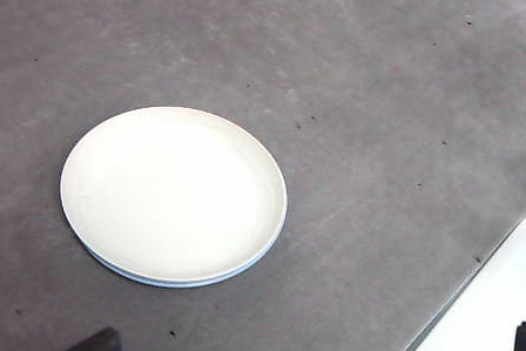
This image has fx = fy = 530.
- Does the white plate stretch wider than 100 mm?
(A) Yes
(B) No
- A
- What is the distance between the camera and the white plate?
(A) 524 mm
(B) 778 mm
- A
